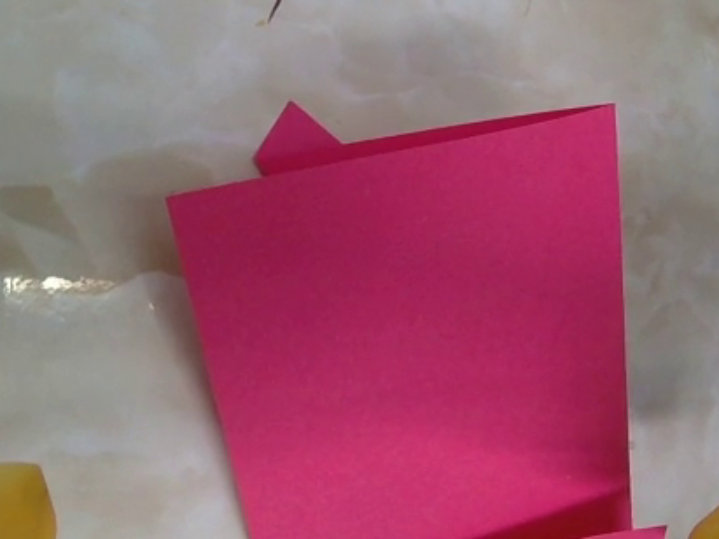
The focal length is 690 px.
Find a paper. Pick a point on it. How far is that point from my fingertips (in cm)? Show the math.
Where the fingertips would meet: at (393, 502), depth ≈ 9.4 cm
Paper: at (408, 298), depth ≈ 14.8 cm
Forward = object depth - fingertip depth = 14.8 - 9.4 = 5.4 cm
Right of the fingertips ≈ 0.4 cm
Down from the fingertips ≈ -2.4 cm
Total distance = sqrt(forward^2 + right^2 + down^2) = sqrt(5.4^2 + 0.4^2 + (-2.4)^2) = 5.9 cm
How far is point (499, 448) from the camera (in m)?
0.164
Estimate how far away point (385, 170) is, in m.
0.141
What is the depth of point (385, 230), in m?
0.143
